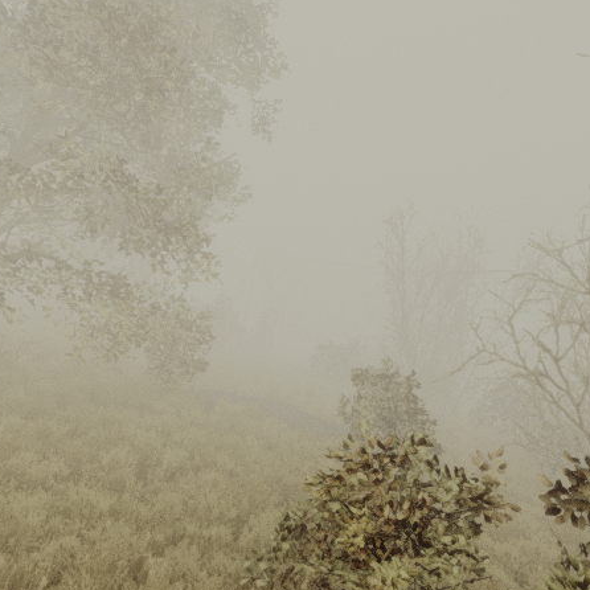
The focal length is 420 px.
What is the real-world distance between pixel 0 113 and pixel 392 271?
542 inches

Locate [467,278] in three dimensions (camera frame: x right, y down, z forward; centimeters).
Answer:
(998, -86, 2345)

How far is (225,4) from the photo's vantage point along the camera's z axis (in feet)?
38.4

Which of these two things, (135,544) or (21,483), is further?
(21,483)

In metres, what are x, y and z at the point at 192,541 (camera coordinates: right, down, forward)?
(-1.32, 3.27, 5.53)

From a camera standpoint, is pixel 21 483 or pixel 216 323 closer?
pixel 21 483

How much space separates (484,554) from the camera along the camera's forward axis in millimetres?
3643

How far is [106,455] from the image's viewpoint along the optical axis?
674cm

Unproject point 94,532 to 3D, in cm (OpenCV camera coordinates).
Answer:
(-214, 259, 468)

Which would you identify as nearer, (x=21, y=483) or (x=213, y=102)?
(x=21, y=483)

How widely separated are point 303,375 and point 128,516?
70.4 ft

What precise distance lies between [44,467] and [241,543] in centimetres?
304

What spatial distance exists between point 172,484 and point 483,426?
19.3 m

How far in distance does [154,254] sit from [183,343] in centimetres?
308

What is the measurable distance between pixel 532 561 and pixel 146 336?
401 inches

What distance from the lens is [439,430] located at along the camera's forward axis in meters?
15.9

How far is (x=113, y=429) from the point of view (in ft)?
26.0

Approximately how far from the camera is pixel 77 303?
10.7 meters

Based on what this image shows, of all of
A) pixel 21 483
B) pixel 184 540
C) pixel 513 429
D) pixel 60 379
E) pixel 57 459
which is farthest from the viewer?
pixel 513 429

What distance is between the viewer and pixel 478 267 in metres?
23.2

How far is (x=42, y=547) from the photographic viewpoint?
4.38 metres

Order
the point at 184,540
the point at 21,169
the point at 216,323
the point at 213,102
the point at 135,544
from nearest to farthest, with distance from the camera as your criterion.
1. the point at 135,544
2. the point at 184,540
3. the point at 21,169
4. the point at 213,102
5. the point at 216,323
